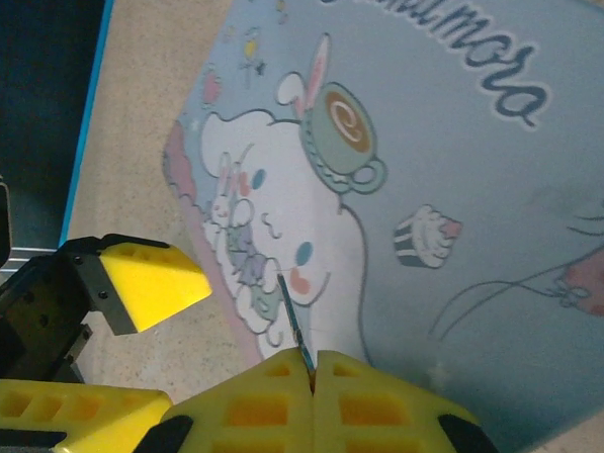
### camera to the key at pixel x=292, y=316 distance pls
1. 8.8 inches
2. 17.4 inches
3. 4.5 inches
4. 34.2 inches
3

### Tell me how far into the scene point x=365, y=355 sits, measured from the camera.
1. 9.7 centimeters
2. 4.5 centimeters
1

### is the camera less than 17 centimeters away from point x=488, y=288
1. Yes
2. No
1

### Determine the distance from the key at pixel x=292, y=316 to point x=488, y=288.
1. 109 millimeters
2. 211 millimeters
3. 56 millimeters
3

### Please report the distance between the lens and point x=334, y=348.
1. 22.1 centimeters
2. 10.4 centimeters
2

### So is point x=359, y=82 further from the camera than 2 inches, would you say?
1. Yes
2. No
1

